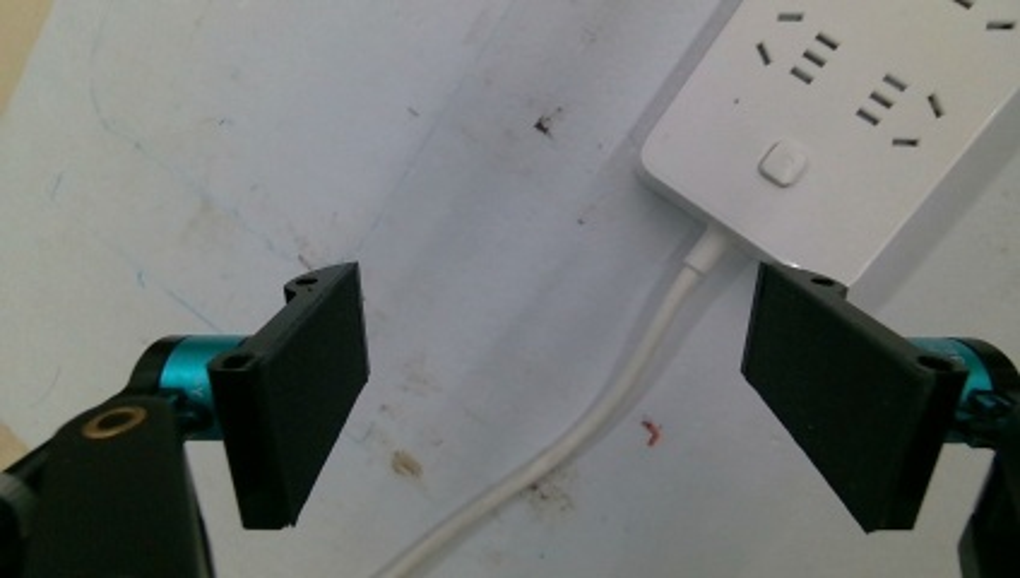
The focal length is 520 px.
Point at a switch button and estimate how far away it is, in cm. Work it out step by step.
Location: (785, 160)
Endpoints: (774, 180), (793, 142)
Span in pixels = √((793 - 774)² + (180 - 142)²) = 42 px
Actual span ≈ 1.4 cm
Depth = focal length · actual span / span in pixels = 520 · 1.4 / 42 = 17.3 cm
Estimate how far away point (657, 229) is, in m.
0.213
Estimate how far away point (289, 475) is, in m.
0.076
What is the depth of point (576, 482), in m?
0.228
